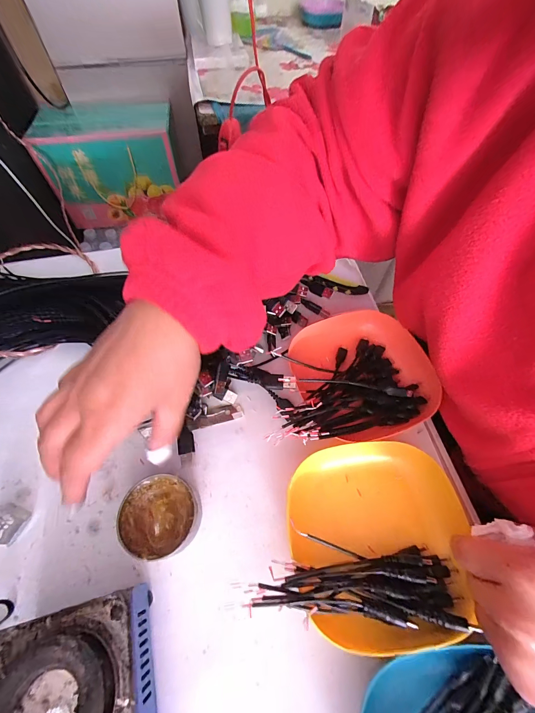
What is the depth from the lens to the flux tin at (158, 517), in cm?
26.2
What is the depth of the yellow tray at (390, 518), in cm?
25.3
